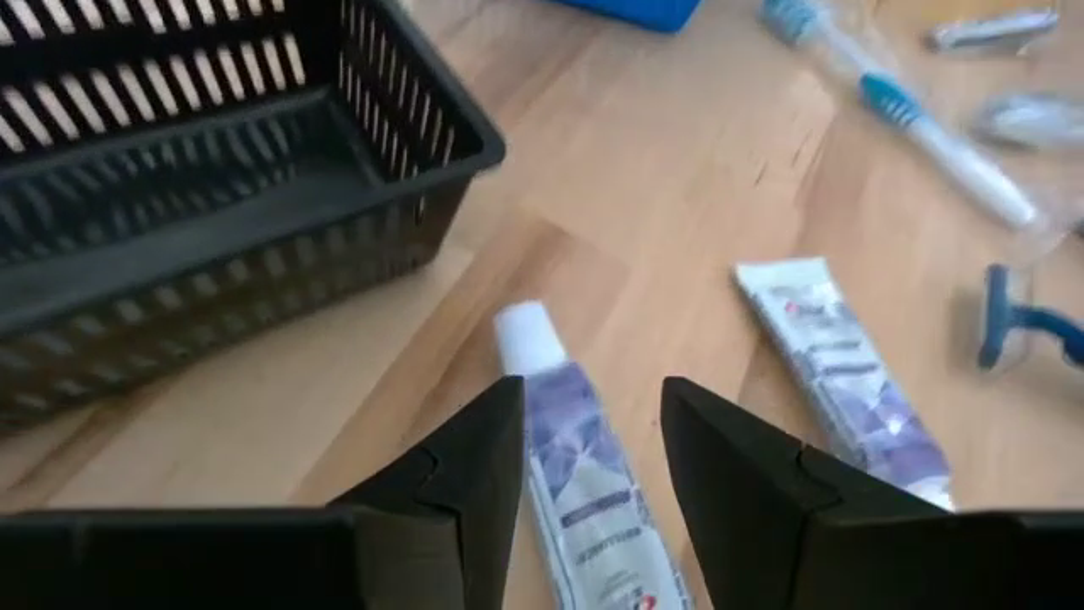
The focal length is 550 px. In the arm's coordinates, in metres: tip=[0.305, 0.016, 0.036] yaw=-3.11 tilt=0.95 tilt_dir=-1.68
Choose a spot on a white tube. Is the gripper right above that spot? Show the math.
White tube: pixel (573, 456)
Spot straight below the gripper: (567, 451)
Offset right in the image ≈ 0.002 m
Offset up in the image ≈ 0.000 m
Image right, in the arm's axes = (cos(yaw), sin(yaw)) = (cos(-3.11), sin(-3.11)) = (-1.000, -0.032)
Image up, in the arm's axes = (-sin(yaw), cos(yaw)) = (0.032, -1.000)
Move = offset right × image right + offset up × image up = 0.002 × (-1.000, -0.032) + 0.000 × (0.032, -1.000) = (-0.002, 0.000) m
New position = tip + move = (0.305, 0.016) + (-0.002, 0.000) = (0.303, 0.016) m
Distance to move = √((-0.002)² + 0.000²) = 0.002 m
Lined up (within 0.02 m)? 0.002 < 0.02, so yes
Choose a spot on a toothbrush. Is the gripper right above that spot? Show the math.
Toothbrush: pixel (923, 126)
Spot straight below the gripper: (567, 451)
Offset right in the image ≈ 0.165 m
Offset up in the image ≈ 0.157 m
Image right, in the arm's axes = (cos(yaw), sin(yaw)) = (cos(-3.11), sin(-3.11)) = (-1.000, -0.032)
Image up, in the arm's axes = (-sin(yaw), cos(yaw)) = (0.032, -1.000)
Move = offset right × image right + offset up × image up = 0.165 × (-1.000, -0.032) + 0.157 × (0.032, -1.000) = (-0.160, -0.162) m
New position = tip + move = (0.305, 0.016) + (-0.160, -0.162) = (0.145, -0.146) m
Distance to move = √((-0.160)² + (-0.162)²) = 0.228 m
Lined up (within 0.02 m)? 0.228 ≥ 0.02, so no
